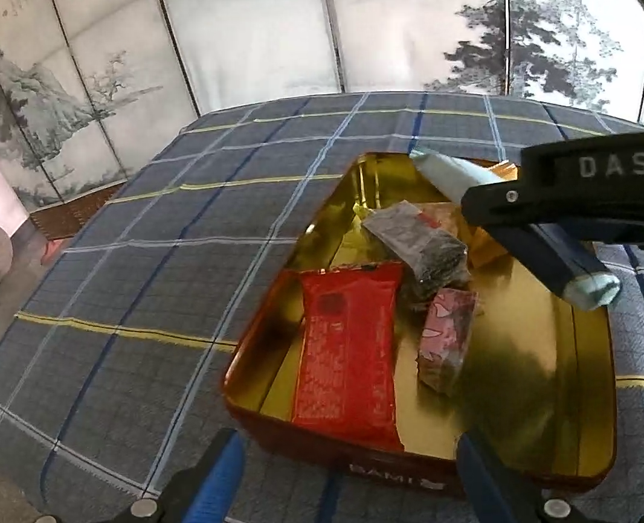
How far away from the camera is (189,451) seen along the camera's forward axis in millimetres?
184

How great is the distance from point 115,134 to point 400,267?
1513 mm

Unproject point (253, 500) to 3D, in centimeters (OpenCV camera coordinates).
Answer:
(-3.7, 11.8, 15.6)

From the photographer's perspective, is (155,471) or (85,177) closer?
(155,471)

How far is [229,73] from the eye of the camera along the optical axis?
108.8 cm

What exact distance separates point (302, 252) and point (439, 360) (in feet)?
0.357

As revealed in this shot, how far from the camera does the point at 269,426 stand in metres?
0.145

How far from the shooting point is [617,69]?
74.6 centimetres

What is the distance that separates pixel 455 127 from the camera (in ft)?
1.490

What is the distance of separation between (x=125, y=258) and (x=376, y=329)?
0.961 feet

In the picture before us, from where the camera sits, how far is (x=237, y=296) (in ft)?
0.900

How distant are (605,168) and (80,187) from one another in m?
1.961

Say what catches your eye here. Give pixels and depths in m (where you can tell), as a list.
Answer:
- red packet (345, 357): 0.186 m
- pink packet (444, 339): 0.173 m
- plaid tablecloth (127, 278): 0.328 m
- dark packet (423, 248): 0.209 m
- gold-lined tin (550, 375): 0.178 m
- painted folding screen (248, 19)

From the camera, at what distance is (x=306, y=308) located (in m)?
0.209

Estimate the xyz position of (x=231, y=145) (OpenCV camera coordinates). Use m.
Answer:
(-0.137, -0.179, 0.532)

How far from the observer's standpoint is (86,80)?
1131mm

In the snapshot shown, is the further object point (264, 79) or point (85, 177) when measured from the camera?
point (85, 177)

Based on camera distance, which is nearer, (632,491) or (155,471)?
(632,491)
